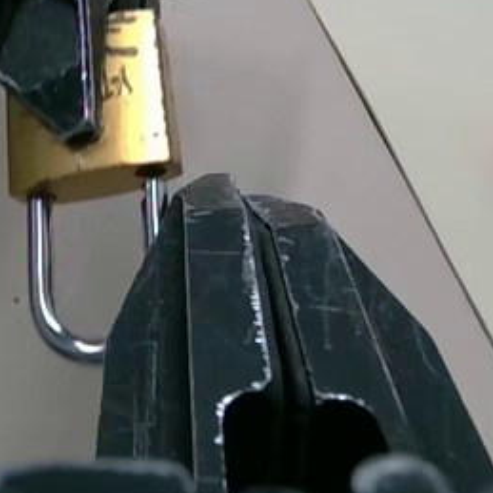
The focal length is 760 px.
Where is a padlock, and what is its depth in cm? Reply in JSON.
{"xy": [138, 153], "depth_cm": 10.6}
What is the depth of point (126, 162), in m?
0.105
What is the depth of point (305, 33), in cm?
34.9
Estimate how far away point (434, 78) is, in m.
0.352
